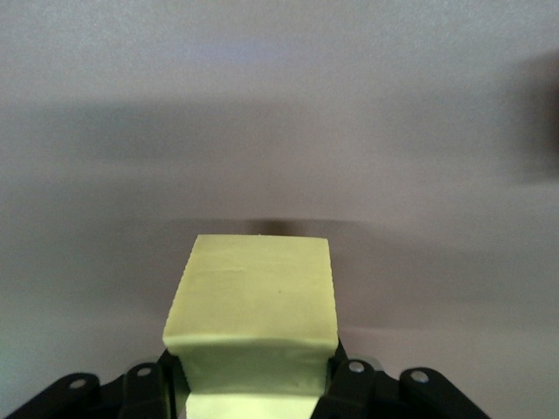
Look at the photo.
Q1. Give the depth of the spot at pixel (361, 319) relative to the camera. In centimeters, please. Leave out the unit.
A1. 22.5

Q2. Tell me the distance from the viewpoint to the yellow block at pixel (254, 313). In centimeters, please. Leave out the unit.
A2. 12.4

Q3. What's the depth to the spot at pixel (216, 264) in centimeters? Leave out the unit.
A3. 14.6

Q4. does the spot at pixel (255, 137) exceed 7.4 cm in distance from the camera
A4. yep

Q5. the camera and the spot at pixel (162, 214) more than 30 cm apart?
A5. nope

Q6. the camera and the spot at pixel (463, 60) less than 30 cm apart?
A6. yep

Q7. Tell me how far into the scene the spot at pixel (437, 116) sits, measured from the camera. In centimeters, please. Leave out the unit.
A7. 16.9

Q8. Estimate how far from the lens the spot at pixel (182, 37) is. In centimeters, please. Leave out the unit.
A8. 16.4

